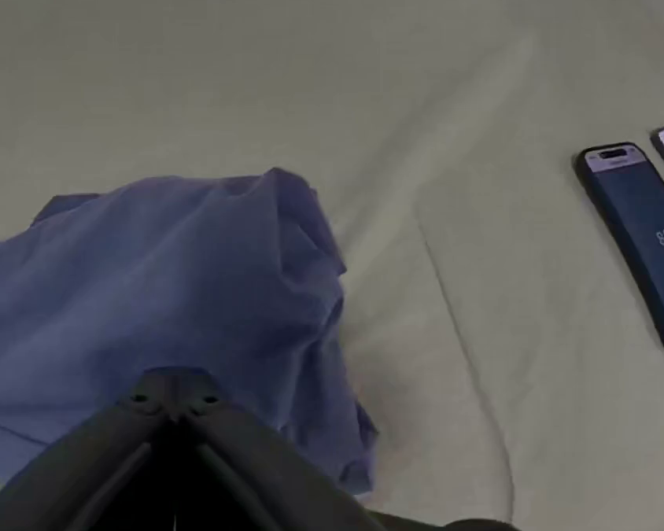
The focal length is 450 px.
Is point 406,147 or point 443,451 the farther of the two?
point 406,147

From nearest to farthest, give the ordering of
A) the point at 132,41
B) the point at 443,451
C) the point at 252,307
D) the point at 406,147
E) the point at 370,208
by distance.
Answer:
the point at 252,307 < the point at 443,451 < the point at 370,208 < the point at 406,147 < the point at 132,41

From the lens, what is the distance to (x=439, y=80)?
316 millimetres

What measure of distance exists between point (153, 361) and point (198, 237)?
37mm

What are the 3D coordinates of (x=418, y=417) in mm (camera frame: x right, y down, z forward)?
(41, 67, 195)

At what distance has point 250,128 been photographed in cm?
27.2

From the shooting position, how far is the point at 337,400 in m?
0.137

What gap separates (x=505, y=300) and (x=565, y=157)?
0.128 metres

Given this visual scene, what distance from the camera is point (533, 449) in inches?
7.56

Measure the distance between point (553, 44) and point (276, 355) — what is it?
0.390 meters

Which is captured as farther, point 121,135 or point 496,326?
point 121,135

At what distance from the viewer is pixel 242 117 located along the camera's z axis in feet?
0.908

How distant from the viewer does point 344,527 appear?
61 millimetres

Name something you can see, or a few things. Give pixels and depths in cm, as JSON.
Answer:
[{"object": "bed", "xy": [161, 26], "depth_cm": 33.4}]

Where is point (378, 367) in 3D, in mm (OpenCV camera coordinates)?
(23, 46, 205)

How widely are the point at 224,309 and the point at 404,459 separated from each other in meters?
0.116

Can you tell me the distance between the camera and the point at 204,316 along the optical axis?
0.118 m

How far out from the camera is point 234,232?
0.396ft
